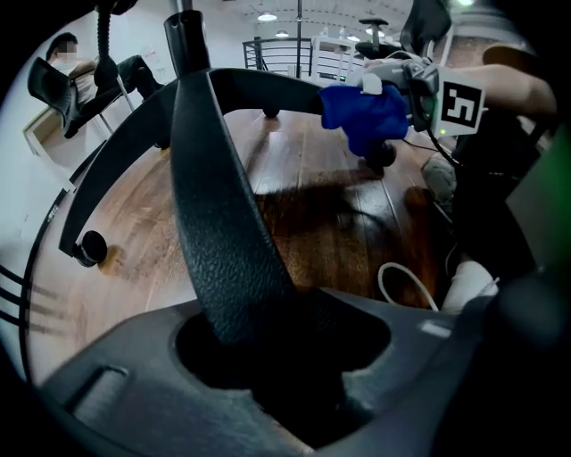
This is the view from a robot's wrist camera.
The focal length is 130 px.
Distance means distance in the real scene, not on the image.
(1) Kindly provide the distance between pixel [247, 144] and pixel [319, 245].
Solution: 26.8 centimeters
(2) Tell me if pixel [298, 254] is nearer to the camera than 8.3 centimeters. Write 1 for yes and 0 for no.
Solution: 0
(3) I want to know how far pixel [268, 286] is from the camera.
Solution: 7.7 centimeters
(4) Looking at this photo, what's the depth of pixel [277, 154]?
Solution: 25.1 centimeters
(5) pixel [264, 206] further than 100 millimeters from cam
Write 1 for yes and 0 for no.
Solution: 1
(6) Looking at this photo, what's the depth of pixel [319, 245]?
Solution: 16.4 centimeters
